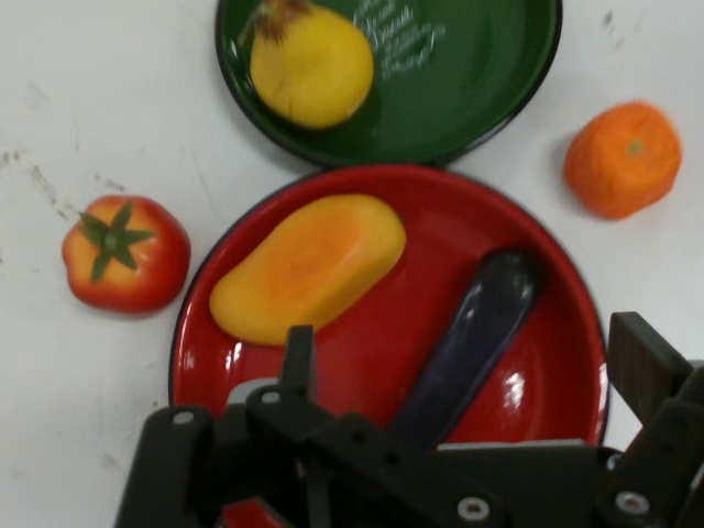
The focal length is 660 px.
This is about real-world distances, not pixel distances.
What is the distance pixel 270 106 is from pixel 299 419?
27.3 cm

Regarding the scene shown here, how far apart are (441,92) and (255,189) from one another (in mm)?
129

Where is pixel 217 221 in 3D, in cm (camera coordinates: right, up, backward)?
(-8.5, 2.6, -41.7)

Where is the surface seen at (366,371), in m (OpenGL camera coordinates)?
(0.008, -0.064, -0.395)

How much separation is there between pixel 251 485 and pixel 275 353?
26.7 cm

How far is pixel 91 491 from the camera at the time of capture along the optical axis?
40.1 centimetres

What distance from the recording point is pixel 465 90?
40.3cm

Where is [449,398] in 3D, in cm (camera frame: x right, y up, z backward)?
(5.2, -7.3, -36.0)

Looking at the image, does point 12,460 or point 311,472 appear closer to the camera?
point 311,472

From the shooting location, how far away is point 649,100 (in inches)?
15.82

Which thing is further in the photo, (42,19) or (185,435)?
(42,19)

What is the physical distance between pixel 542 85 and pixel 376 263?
155mm

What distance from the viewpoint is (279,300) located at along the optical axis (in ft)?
1.201

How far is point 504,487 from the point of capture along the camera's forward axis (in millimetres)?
108

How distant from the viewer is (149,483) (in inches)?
4.32

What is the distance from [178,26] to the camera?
0.441 metres

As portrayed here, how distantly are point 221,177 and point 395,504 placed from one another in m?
0.346

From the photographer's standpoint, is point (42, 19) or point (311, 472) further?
point (42, 19)

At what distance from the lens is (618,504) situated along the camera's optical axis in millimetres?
94

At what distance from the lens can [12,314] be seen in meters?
0.423

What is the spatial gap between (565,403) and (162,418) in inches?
10.88
